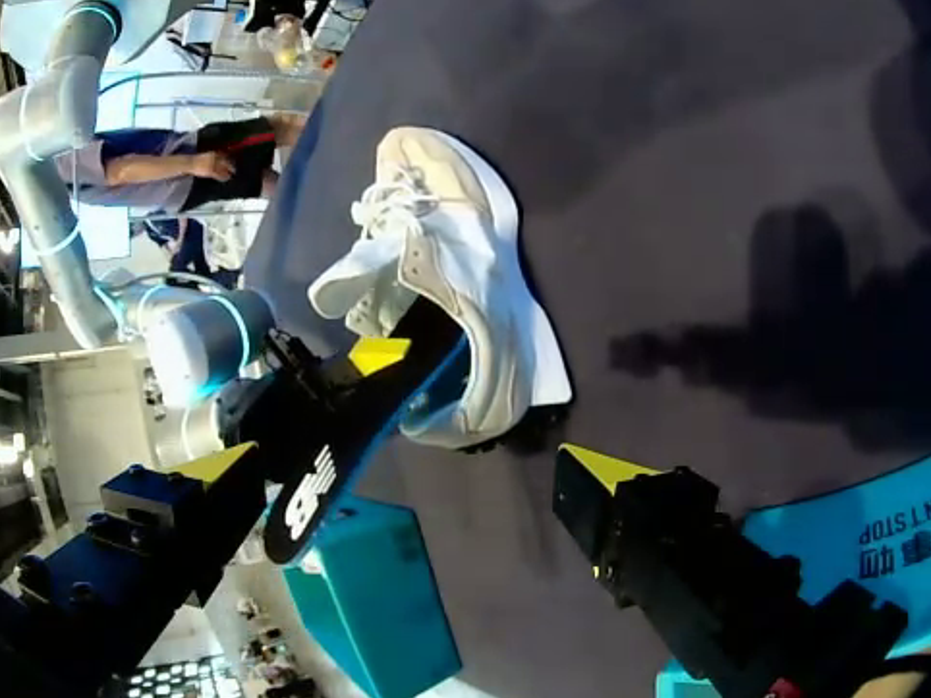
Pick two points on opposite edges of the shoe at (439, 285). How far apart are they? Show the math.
Actual span ≈ 14.2 cm
Opposite edges: (353, 330), (516, 246)
Span in the image = √((516 - 353)² + (330 - 246)²) = 183 px
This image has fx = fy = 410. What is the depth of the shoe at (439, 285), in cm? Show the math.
Distance from the camera = focal length · actual span / span in the image = 410 · 14.2 / 183 = 31.8 cm
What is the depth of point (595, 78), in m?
0.238
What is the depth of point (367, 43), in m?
0.479
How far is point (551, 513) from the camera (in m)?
0.303
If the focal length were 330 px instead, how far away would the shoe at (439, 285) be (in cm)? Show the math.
Distance from the camera = focal length · actual span / span in the image = 330 · 14.2 / 183 = 25.6 cm
